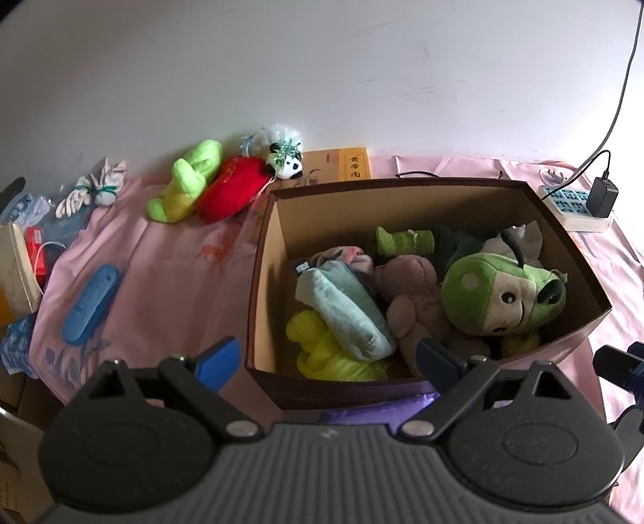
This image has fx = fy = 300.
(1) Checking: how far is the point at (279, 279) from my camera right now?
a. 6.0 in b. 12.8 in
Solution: b
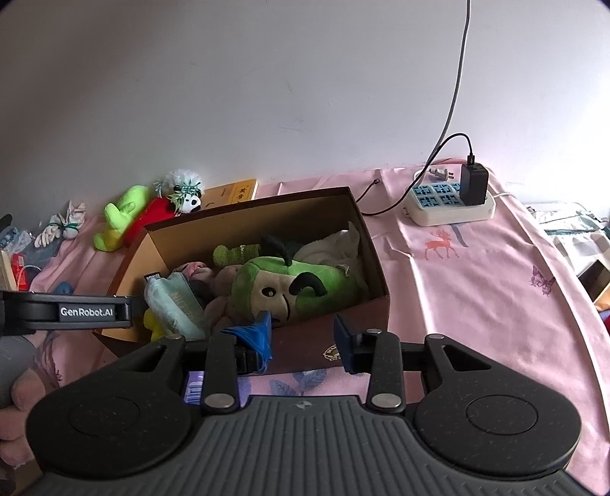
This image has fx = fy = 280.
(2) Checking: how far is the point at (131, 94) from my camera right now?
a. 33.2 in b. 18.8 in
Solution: b
